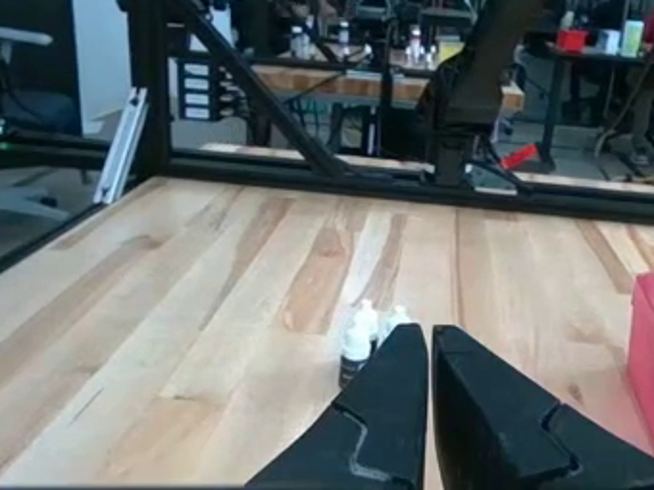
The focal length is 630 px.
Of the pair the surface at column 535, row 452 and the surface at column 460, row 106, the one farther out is the surface at column 460, row 106.
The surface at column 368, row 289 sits 529 mm from the camera.
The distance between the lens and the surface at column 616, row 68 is 3464 mm.
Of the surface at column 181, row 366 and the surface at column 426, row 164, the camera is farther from the surface at column 426, row 164.
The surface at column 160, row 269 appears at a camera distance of 545 mm.
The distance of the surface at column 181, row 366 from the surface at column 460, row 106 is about 434 mm.
